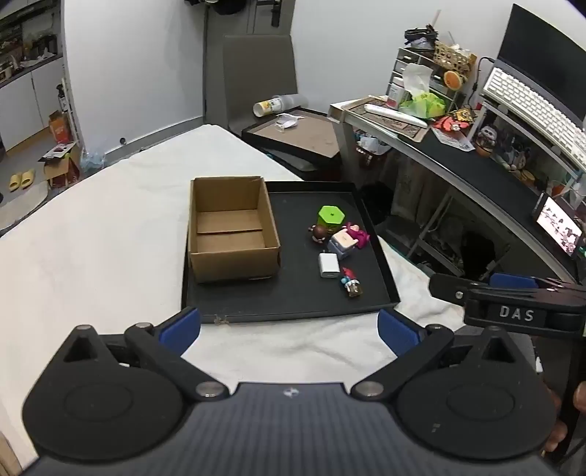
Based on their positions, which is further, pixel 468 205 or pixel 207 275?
pixel 468 205

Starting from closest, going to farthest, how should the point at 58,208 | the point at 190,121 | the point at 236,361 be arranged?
the point at 236,361 → the point at 58,208 → the point at 190,121

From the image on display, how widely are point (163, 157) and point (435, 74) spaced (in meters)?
0.850

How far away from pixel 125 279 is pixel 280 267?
12.34 inches

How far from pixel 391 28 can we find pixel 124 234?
1.060 m

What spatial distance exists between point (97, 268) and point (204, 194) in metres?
0.283

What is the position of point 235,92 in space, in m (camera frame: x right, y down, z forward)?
(-0.217, -0.591, 0.921)

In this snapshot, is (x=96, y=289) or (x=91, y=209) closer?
(x=96, y=289)

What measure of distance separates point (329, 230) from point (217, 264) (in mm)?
246

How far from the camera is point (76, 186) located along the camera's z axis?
0.618 metres

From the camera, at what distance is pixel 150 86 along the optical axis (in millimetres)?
1324

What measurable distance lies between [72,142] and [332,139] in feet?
5.116

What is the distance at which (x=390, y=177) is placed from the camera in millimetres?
1055

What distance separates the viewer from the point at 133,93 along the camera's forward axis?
1264mm

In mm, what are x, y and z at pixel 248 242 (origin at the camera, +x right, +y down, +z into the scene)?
(-87, -7, 548)

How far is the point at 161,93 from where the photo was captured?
1.406m

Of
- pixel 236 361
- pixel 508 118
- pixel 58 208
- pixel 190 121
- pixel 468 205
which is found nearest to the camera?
pixel 236 361

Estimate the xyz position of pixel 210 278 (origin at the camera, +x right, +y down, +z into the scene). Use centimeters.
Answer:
(-14.4, 5.8, 46.5)

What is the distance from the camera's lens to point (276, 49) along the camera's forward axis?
95.1 cm

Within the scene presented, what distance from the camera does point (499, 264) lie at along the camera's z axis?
0.710 metres

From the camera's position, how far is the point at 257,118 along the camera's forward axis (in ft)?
3.382

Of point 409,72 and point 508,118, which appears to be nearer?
point 508,118

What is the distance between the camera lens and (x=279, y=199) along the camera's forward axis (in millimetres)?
653
